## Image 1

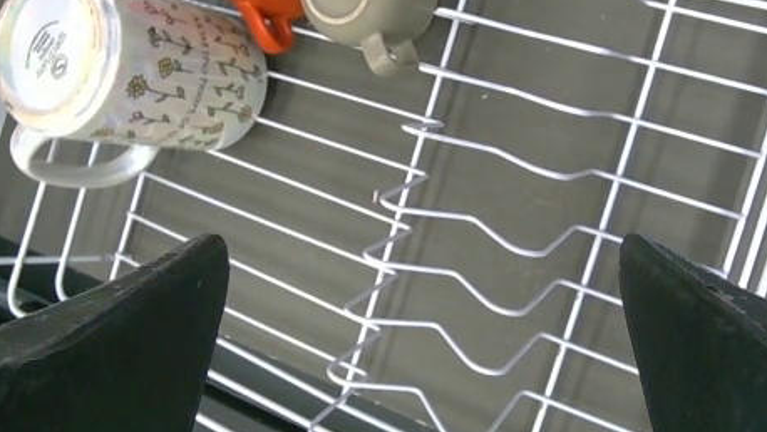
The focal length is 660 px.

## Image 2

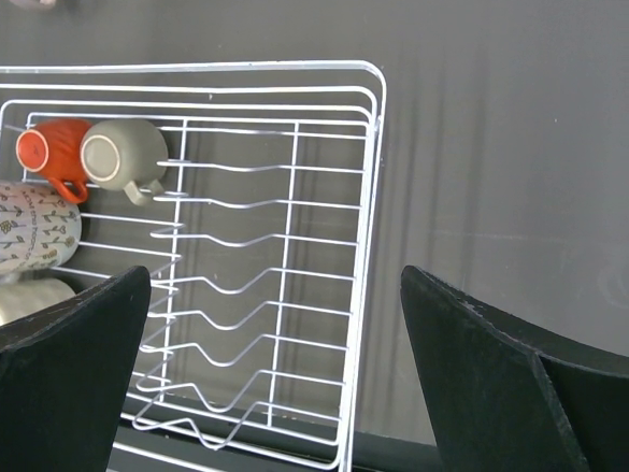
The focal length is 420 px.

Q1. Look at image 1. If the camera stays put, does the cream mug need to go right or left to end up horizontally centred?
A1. right

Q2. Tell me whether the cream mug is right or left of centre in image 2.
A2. left

